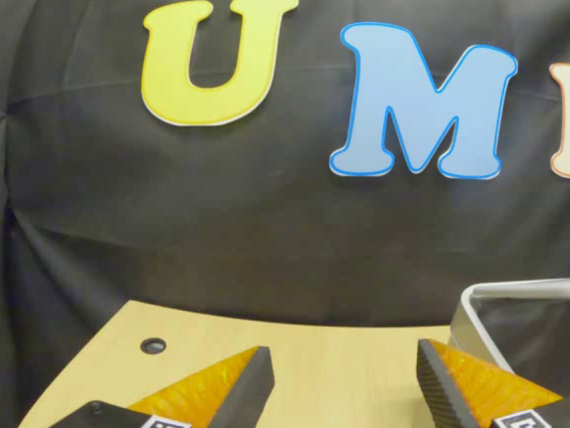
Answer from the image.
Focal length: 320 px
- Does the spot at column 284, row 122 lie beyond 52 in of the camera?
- No
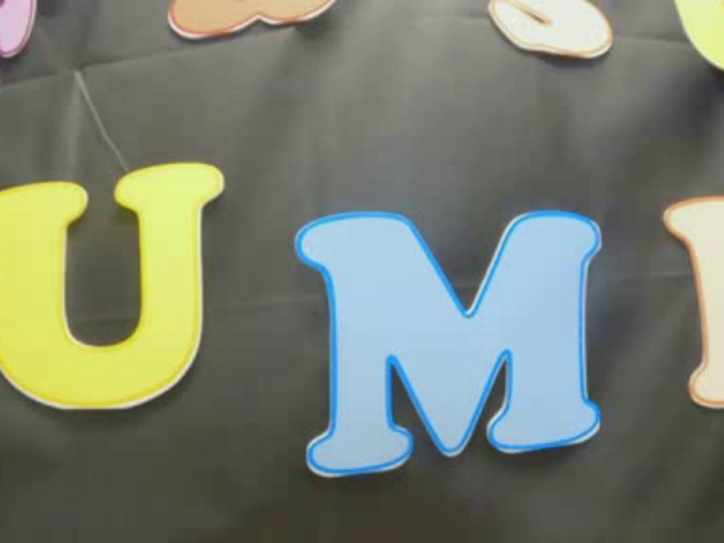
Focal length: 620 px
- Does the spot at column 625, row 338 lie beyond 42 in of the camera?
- No
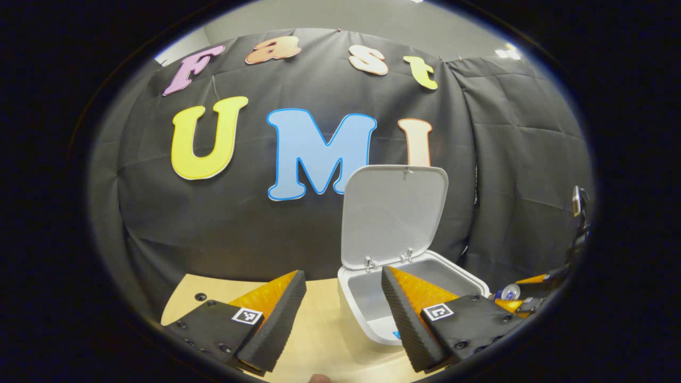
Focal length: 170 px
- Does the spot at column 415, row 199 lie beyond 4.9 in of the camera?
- Yes
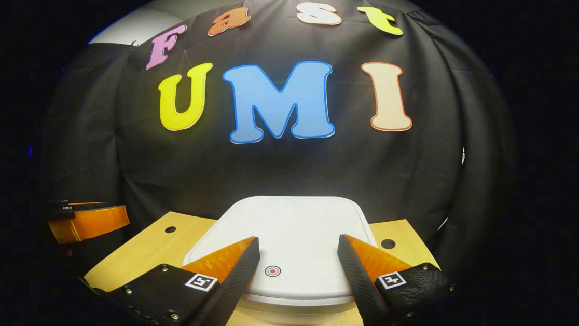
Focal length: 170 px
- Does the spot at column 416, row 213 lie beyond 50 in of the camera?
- No
